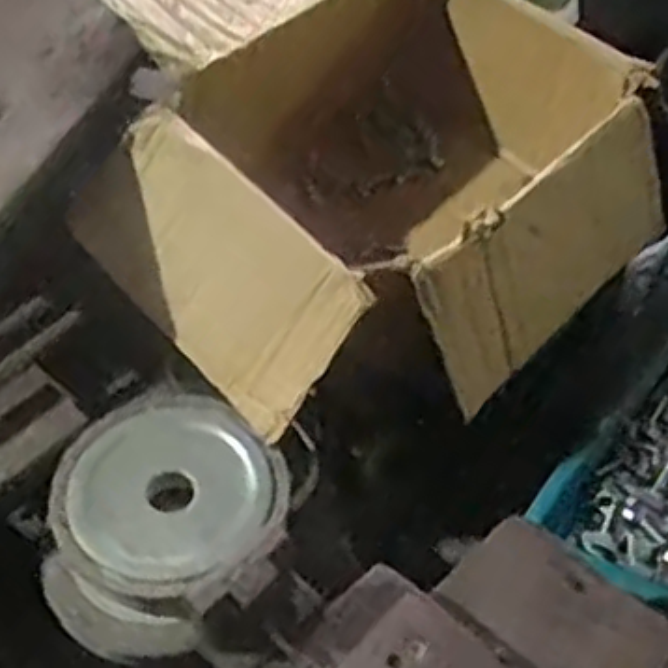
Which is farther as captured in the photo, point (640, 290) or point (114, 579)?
point (640, 290)

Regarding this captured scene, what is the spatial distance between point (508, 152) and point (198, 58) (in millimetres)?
330

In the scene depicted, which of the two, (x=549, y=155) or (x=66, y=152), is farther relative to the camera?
(x=549, y=155)

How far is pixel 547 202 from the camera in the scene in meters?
0.846

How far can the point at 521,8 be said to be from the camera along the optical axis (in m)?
0.952

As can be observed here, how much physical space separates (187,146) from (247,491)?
26.6 centimetres

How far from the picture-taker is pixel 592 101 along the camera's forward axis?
0.992m

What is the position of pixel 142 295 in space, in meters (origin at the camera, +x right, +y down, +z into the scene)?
(-0.150, -0.030, 0.879)

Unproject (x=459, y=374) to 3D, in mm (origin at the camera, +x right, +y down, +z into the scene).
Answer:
(95, 30, 837)

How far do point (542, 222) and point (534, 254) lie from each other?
2.7cm

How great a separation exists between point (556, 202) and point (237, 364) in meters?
0.275

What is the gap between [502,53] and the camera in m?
1.007

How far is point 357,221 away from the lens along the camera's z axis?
3.298ft

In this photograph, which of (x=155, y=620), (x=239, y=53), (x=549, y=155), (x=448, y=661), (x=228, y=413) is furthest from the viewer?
(x=549, y=155)

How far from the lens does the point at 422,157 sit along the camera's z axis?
1031 mm

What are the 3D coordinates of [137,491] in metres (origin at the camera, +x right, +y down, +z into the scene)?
(-0.138, 0.111, 0.788)

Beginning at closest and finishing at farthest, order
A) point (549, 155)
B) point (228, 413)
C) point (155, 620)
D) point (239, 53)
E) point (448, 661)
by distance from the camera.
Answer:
1. point (448, 661)
2. point (155, 620)
3. point (228, 413)
4. point (239, 53)
5. point (549, 155)

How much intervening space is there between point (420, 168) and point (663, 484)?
36.3 cm

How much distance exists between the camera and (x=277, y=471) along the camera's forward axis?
0.796 metres

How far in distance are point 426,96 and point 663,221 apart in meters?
0.246

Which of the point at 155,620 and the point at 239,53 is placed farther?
the point at 239,53

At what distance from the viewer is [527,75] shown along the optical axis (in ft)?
3.336

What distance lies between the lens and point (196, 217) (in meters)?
0.849
